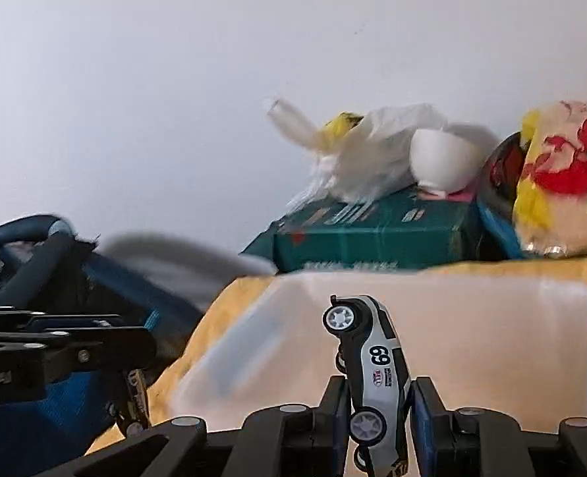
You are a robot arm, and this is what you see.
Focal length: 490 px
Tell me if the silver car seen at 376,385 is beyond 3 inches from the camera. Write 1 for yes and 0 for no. 1
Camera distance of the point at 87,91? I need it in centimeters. 91.0 centimeters
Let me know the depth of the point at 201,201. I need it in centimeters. 91.9 centimeters
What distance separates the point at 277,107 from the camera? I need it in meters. 0.489 meters
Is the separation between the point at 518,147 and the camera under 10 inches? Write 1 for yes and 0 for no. 0
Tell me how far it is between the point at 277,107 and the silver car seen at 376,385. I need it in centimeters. 41.2 centimeters
